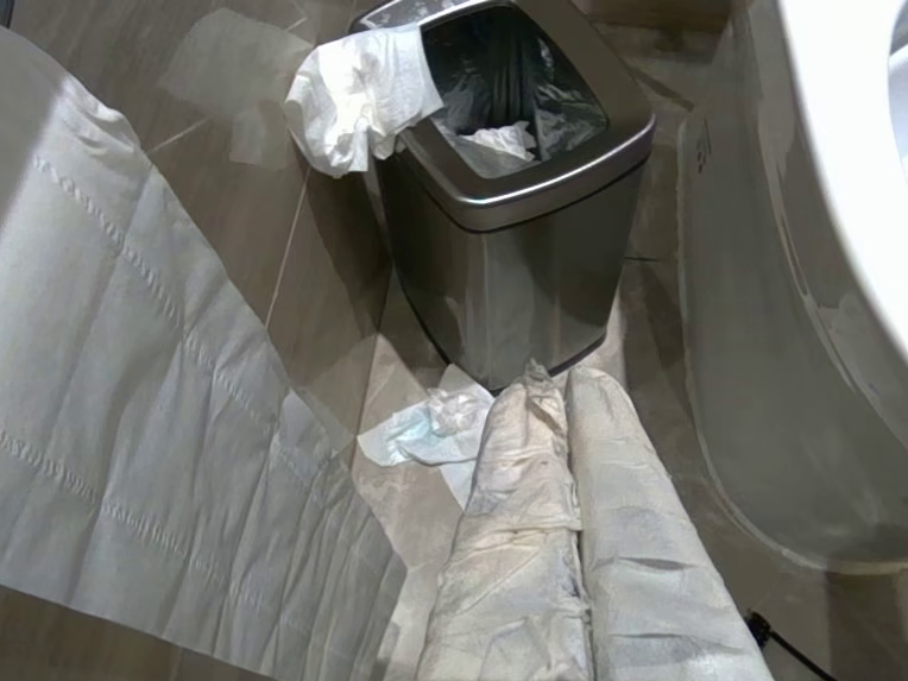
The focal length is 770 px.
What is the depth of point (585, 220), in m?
0.602
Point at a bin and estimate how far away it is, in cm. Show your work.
Position in the image: (509, 227)
Edge pixels: (382, 204), (644, 164)
Span in pixels = √((644 - 382)² + (204 - 164)²) = 265 px
True span ≈ 21.6 cm
Depth = focal length · true span / span in pixels = 770 · 21.6 / 265 = 62.8 cm
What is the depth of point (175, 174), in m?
0.417
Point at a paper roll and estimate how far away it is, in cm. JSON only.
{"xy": [17, 417], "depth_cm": 15.2}
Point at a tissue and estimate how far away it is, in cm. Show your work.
Position in the image: (360, 90)
Edge pixels: (289, 124), (431, 80)
Span in pixels = √((431 - 289)² + (124 - 80)²) = 149 px
True span ≈ 10.6 cm
Depth = focal length · true span / span in pixels = 770 · 10.6 / 149 = 54.8 cm
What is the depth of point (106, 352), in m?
0.179
